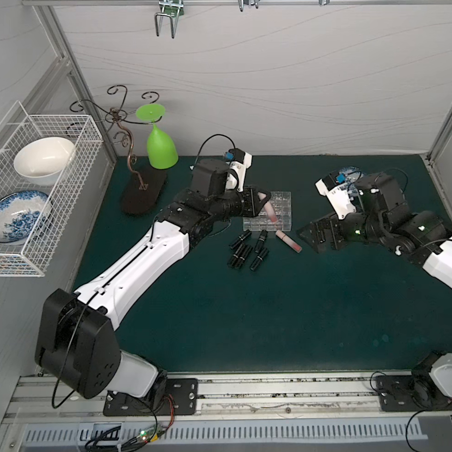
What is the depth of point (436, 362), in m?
0.660
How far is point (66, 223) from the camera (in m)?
0.668
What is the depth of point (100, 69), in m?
0.995
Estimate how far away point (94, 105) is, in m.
1.069
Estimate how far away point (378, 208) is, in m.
0.575
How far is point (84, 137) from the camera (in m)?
0.735
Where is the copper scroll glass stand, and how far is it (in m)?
(142, 194), 1.114 m
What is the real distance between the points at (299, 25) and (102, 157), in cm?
81.7
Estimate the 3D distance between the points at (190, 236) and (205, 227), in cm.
4.3
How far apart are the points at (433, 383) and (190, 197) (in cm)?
58.2
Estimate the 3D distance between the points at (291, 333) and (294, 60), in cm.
75.4
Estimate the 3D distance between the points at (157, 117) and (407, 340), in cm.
84.0
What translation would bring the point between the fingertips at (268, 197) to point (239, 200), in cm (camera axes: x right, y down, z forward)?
-6.3, 0.3, -9.6
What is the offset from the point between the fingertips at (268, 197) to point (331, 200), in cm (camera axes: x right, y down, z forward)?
12.2, 0.2, -12.9
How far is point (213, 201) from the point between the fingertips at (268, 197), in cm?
17.9
